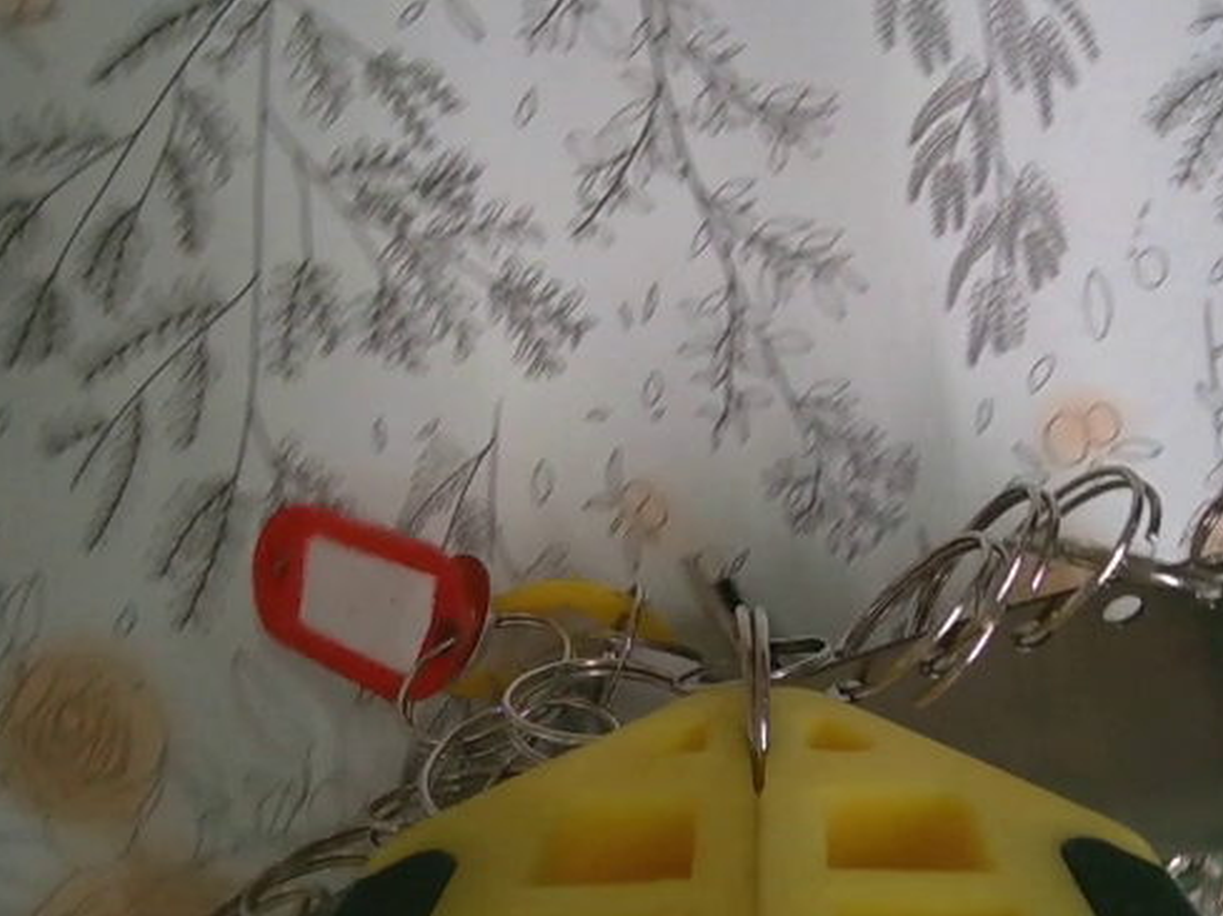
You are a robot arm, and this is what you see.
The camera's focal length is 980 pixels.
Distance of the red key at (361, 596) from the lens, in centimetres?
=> 16
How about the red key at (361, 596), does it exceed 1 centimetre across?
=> Yes
